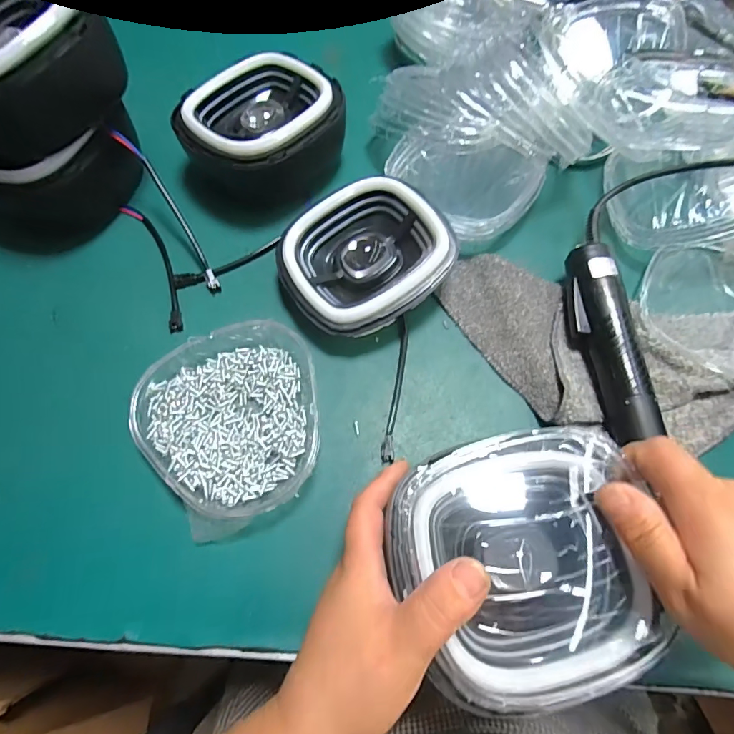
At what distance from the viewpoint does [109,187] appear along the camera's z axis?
42.3 cm

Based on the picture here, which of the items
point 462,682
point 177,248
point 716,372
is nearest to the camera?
point 462,682

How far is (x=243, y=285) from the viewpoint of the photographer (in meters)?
0.411

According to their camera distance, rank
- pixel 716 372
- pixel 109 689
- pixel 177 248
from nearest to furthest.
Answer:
pixel 716 372, pixel 177 248, pixel 109 689

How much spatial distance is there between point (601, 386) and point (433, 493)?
182 mm

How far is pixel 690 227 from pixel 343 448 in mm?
343

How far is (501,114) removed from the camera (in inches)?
14.62

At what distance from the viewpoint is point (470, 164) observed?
0.443 m

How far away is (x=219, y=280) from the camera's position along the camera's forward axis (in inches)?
15.76

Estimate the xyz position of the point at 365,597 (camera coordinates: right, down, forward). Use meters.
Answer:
(-0.001, 0.120, 0.230)

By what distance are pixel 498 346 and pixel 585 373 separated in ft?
0.233

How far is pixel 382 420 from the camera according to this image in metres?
0.352

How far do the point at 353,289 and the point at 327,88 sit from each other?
192mm

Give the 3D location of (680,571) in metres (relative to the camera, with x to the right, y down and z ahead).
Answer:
(0.140, 0.092, 0.197)

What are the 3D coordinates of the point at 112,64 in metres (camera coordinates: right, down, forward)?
(-0.215, -0.256, 0.373)

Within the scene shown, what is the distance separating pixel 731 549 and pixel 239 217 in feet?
1.447

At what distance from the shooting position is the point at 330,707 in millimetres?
203

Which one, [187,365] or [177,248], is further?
[177,248]

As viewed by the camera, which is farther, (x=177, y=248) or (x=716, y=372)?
(x=177, y=248)

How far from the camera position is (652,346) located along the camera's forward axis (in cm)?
35.5

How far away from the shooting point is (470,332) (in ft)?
1.251

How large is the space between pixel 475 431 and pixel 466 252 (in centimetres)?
17.5

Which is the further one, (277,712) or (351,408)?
(351,408)
